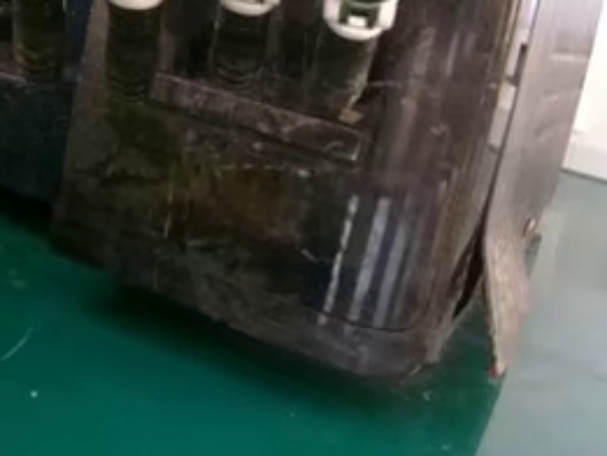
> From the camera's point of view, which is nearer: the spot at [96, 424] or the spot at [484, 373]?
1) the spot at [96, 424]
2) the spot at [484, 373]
1
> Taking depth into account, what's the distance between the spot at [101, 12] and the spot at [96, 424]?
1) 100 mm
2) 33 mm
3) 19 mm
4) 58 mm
1
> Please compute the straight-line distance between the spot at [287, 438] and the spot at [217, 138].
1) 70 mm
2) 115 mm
1
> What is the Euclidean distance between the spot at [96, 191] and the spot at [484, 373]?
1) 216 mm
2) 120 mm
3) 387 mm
2
